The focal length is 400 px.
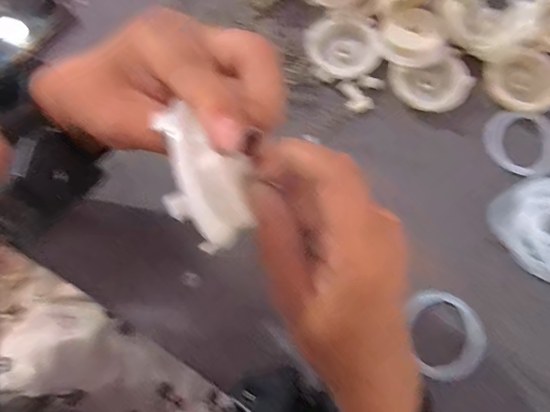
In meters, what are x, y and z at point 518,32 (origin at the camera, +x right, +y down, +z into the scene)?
(0.193, -0.138, 0.298)

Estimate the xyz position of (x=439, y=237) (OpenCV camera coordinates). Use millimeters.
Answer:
(140, 26, 331)

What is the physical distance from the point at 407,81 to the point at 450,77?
35 millimetres

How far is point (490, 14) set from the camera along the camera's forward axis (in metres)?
0.336

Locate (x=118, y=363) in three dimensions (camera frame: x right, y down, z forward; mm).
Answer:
(-155, 157, 423)

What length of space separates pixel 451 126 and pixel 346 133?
9.0 cm

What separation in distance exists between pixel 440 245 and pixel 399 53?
16.4 centimetres

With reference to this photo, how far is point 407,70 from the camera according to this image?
32.0cm

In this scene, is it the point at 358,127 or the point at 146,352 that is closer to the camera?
the point at 358,127

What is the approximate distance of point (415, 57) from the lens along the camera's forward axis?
0.318 m

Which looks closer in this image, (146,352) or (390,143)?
(390,143)

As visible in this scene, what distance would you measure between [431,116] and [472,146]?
42mm

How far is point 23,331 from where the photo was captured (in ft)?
1.416

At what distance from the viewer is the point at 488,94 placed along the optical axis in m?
0.315

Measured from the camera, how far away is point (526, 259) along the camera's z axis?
0.292 meters

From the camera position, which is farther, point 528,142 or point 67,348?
point 67,348

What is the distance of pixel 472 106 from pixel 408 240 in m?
0.124

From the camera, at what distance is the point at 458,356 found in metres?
0.276

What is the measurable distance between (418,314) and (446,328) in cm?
2.1

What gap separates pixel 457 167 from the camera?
1.079 feet

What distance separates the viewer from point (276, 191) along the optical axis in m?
0.157
